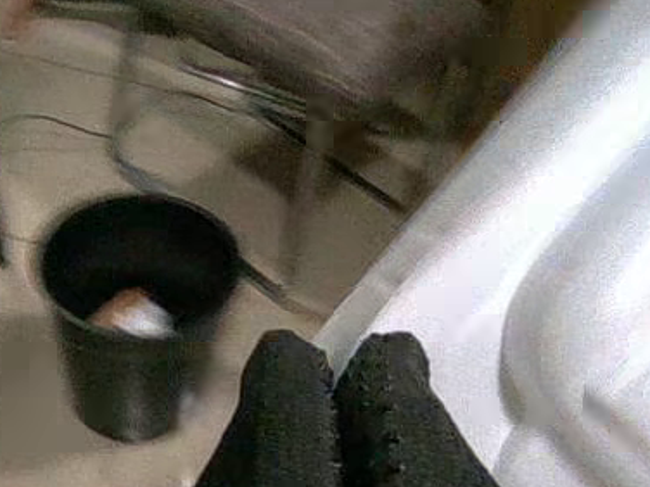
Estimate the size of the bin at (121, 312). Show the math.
Real size ≈ 31.8 cm
Edges: (81, 420), (165, 197)
Size in the image = √((165 − 81)² + (420 − 197)²) = 238 px
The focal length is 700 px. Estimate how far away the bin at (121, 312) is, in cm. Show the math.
Distance from the camera = focal length × real size ÷ size in the image = 700 × 31.8 ÷ 238 = 93.5 cm
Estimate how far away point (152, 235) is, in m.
0.958
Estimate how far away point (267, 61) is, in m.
0.914
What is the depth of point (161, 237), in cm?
95.7
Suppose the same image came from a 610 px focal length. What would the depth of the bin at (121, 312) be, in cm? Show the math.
Distance from the camera = focal length × real size ÷ size in the image = 610 × 31.8 ÷ 238 = 81.5 cm
